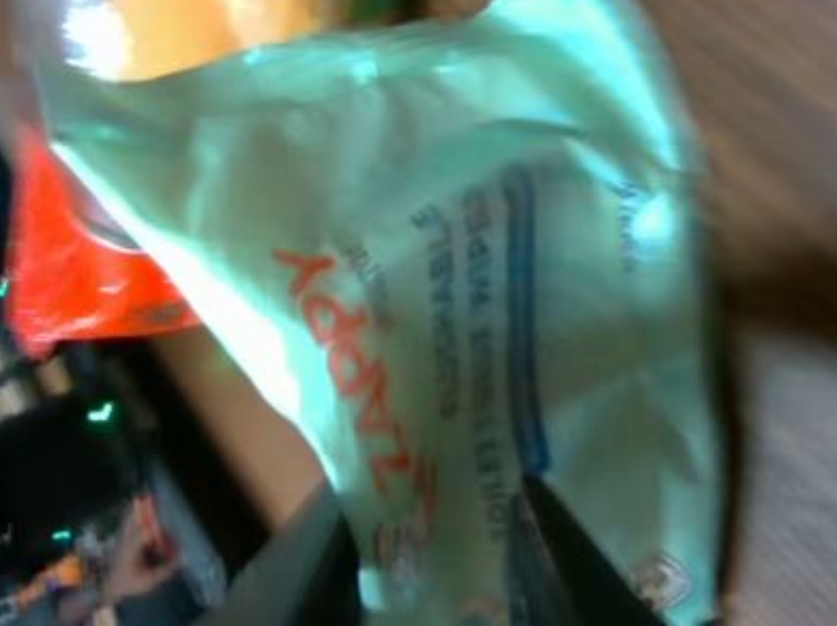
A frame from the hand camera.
**Question:** Up or down, in the image from the gripper's camera, to point the fingers at the teal packet?
[A] up [B] down
**Answer:** A

**Question:** Tell me the distance between the camera and the teal packet.
[A] 17 cm [B] 34 cm [C] 8 cm [D] 4 cm
**Answer:** C

